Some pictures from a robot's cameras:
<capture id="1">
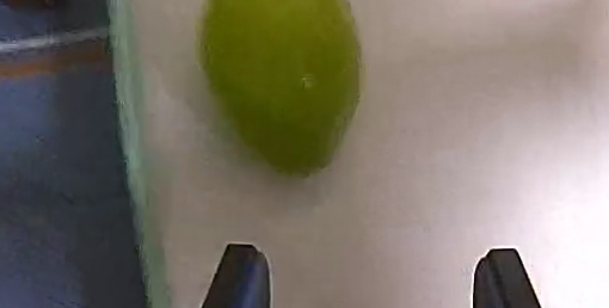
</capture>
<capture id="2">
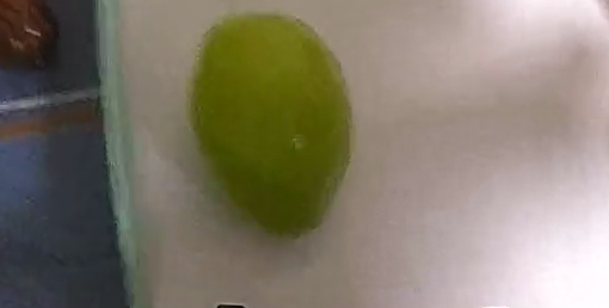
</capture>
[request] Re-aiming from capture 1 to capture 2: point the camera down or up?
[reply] up
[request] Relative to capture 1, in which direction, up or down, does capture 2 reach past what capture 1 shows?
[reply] up
